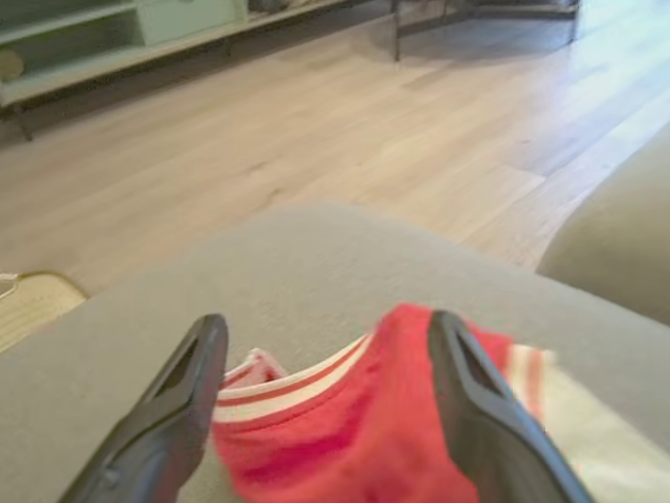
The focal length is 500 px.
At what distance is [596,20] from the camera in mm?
2339

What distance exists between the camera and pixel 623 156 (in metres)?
1.32

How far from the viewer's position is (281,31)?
2.69 m

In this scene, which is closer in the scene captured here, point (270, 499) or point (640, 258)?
point (270, 499)

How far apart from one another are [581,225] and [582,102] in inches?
49.40

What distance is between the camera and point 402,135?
1.53 metres

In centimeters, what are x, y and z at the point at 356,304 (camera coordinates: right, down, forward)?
(1.7, 4.0, 38.0)

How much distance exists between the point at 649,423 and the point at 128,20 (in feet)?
7.05

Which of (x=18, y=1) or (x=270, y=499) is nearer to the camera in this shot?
(x=270, y=499)

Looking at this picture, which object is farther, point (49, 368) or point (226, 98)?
point (226, 98)

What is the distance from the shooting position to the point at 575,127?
1.48 m

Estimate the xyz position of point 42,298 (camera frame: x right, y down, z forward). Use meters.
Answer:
(-0.499, 0.079, 0.837)

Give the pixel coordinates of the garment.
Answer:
(348, 459)

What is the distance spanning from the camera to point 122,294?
0.43 m

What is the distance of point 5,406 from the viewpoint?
337 mm

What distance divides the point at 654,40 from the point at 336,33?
4.486ft

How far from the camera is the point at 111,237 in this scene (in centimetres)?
120.2

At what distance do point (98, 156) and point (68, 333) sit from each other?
1350 mm
